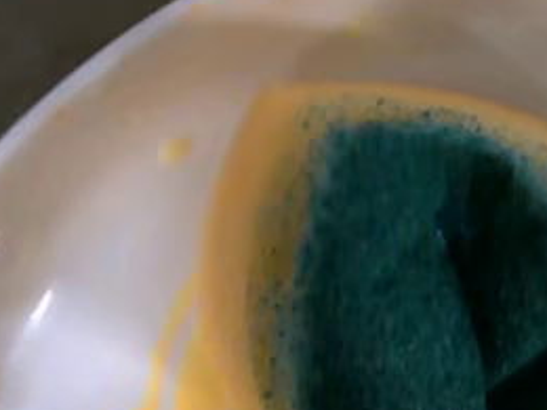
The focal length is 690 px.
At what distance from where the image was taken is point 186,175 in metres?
0.098

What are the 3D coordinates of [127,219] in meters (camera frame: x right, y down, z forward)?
(-0.019, 0.002, 0.098)

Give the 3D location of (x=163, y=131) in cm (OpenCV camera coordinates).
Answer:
(-1.4, -1.0, 9.7)

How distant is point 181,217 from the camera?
0.098 metres

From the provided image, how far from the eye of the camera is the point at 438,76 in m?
0.103

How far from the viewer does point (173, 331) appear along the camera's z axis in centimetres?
10.0

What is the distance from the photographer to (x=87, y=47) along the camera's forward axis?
0.307ft

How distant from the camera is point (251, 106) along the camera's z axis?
0.097 meters

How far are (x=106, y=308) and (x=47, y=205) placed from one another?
0.60 inches

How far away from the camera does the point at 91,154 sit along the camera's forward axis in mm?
96

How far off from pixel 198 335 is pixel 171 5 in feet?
0.145

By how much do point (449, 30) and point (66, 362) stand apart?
7.2cm

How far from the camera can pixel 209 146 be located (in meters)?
0.098

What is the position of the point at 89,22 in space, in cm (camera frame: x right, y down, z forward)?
(-2.2, -2.3, 9.3)

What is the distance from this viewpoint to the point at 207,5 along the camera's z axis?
0.309ft
